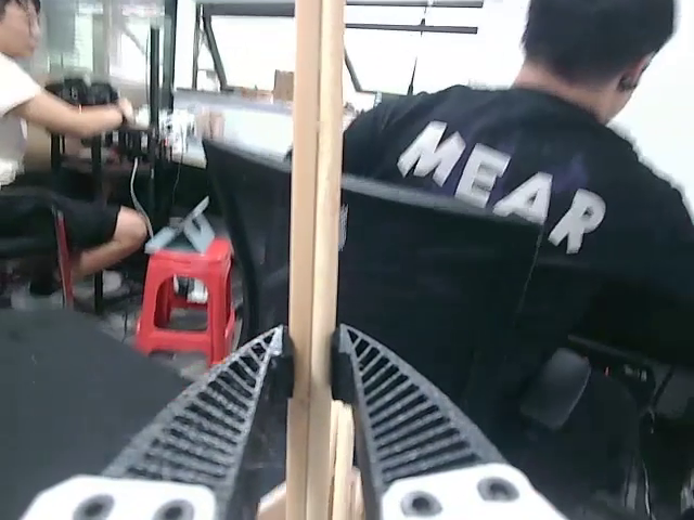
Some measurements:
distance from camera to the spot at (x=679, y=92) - 53.0in
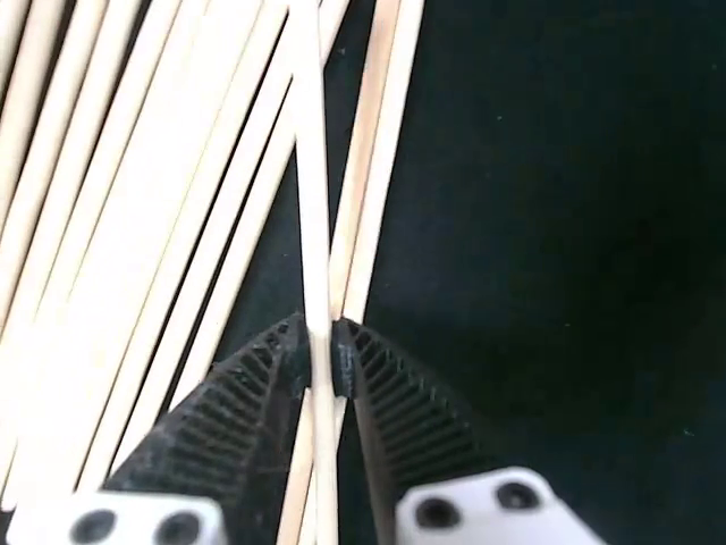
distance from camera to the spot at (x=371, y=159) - 5.5in
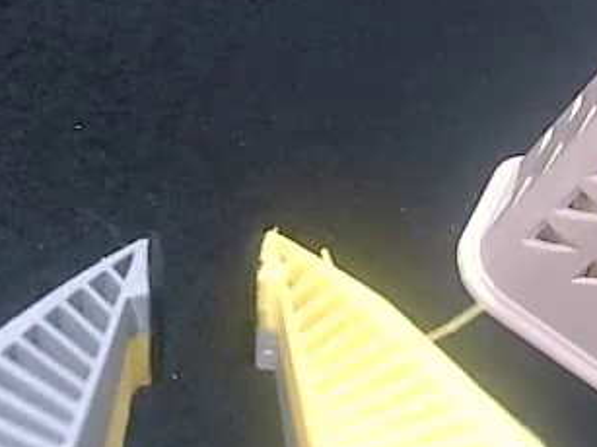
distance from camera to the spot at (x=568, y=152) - 9.2in
